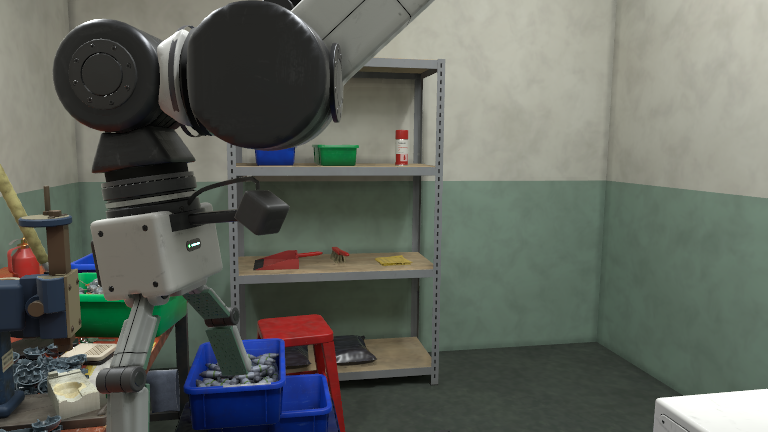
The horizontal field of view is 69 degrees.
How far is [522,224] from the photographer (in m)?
3.29

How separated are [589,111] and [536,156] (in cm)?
41.5

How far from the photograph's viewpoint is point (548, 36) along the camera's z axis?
3176 mm

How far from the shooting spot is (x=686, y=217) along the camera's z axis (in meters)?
2.69

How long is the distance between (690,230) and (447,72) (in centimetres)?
146.7

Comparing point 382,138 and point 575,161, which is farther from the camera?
point 575,161

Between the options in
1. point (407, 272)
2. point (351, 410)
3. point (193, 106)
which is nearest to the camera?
point (193, 106)

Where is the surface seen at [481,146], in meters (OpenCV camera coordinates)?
(0.554, -0.395, 3.184)

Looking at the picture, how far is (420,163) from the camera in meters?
3.10

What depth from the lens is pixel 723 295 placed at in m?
2.48

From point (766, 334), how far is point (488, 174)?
4.985 feet

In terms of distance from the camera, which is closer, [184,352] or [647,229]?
[184,352]

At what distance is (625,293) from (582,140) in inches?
35.95

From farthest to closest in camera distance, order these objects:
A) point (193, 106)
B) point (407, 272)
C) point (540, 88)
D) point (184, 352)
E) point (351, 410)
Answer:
1. point (540, 88)
2. point (407, 272)
3. point (351, 410)
4. point (184, 352)
5. point (193, 106)

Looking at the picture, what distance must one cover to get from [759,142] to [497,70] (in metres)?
1.34

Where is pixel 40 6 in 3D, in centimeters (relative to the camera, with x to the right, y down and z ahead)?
(-146.8, -89.5, 239.6)

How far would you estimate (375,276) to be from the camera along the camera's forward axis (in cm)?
269.5

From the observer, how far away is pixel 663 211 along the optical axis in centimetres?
285.5

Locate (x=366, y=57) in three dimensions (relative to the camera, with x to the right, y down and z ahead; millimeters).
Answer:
(-13, -115, 405)

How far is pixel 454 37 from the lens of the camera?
307.8 centimetres

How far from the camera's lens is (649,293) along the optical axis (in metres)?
2.97

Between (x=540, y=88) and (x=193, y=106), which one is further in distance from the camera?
(x=540, y=88)

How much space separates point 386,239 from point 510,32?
1.35m
